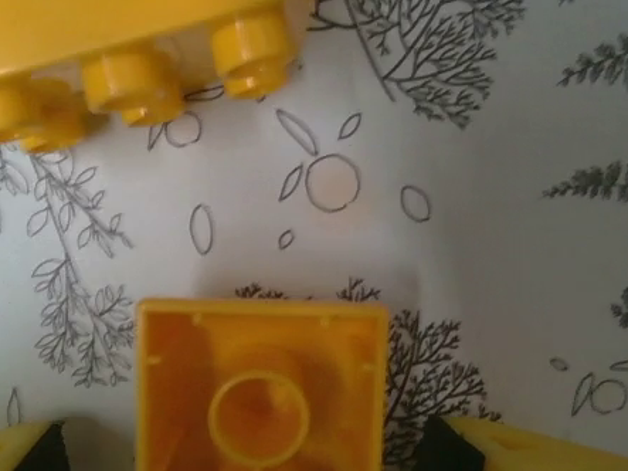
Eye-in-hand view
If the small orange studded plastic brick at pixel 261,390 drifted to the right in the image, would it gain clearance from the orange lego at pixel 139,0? Yes
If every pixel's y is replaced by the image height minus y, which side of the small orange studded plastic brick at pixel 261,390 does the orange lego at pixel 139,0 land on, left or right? Left
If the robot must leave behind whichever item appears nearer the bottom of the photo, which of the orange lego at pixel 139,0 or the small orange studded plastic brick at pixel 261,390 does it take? The orange lego
